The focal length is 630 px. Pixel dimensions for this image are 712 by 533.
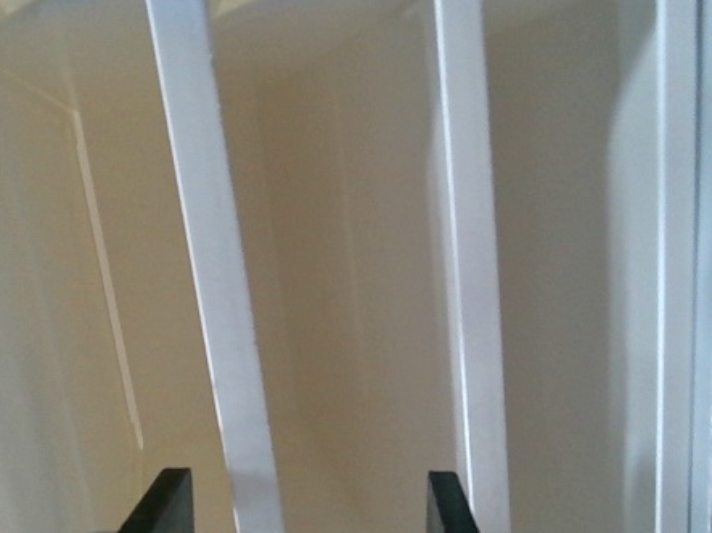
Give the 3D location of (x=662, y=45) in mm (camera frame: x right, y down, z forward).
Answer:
(85, -61, 174)

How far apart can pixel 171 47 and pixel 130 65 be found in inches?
4.79

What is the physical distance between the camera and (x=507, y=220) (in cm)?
26.1

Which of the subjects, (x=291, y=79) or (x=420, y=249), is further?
(x=291, y=79)

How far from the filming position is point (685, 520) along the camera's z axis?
0.20 metres

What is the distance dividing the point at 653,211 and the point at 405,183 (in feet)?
0.24

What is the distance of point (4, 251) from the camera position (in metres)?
0.19

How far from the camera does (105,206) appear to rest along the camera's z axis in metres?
0.43

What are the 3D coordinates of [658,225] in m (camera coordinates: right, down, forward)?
(0.090, -0.012, 0.187)

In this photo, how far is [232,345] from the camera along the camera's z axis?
0.14 m

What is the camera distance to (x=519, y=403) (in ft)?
0.91

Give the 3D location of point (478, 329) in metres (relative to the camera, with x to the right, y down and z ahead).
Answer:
(0.033, 0.017, 0.167)

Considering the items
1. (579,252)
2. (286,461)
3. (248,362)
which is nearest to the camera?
(248,362)

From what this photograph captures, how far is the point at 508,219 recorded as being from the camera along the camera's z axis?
26.0 cm

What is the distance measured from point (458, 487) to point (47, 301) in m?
0.18

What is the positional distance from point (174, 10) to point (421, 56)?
0.07 meters

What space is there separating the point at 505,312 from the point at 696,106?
0.12 m

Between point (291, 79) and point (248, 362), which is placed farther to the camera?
point (291, 79)

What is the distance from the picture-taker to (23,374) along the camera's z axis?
18.8 centimetres

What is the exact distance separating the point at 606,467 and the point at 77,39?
0.759 ft

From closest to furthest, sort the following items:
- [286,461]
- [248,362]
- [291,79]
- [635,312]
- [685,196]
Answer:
[248,362] < [685,196] < [635,312] < [291,79] < [286,461]

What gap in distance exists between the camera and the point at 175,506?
0.462 feet

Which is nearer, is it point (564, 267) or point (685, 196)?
point (685, 196)
